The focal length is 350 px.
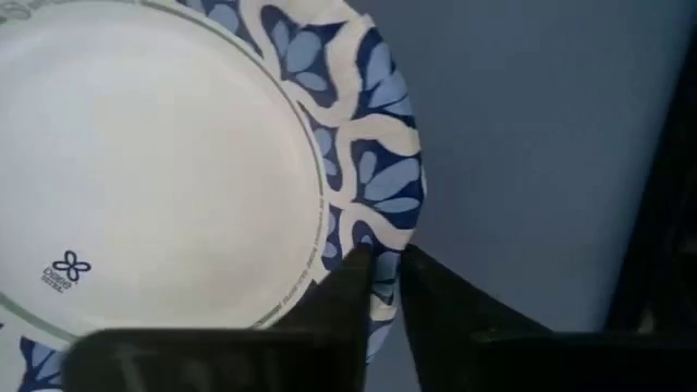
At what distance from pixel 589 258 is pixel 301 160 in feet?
0.48

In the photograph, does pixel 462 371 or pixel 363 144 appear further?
pixel 363 144

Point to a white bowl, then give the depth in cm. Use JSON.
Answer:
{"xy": [163, 163], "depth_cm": 13.4}

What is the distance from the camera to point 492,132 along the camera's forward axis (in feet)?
0.49

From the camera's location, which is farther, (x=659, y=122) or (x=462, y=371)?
(x=659, y=122)

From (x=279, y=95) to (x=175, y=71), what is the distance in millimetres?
39

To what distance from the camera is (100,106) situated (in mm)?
128

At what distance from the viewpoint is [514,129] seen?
0.15 meters

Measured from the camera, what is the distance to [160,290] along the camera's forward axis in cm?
14.5

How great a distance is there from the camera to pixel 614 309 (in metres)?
0.18

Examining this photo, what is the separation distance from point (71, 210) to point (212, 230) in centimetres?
5.6

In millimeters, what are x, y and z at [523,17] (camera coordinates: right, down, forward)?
(68, -71, 138)

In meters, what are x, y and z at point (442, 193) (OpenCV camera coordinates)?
(0.040, -0.002, 0.154)

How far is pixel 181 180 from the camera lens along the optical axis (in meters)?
0.14

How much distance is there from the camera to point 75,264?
142 millimetres

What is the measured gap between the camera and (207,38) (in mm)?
122

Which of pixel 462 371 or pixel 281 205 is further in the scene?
pixel 281 205

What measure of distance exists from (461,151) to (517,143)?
2.5cm
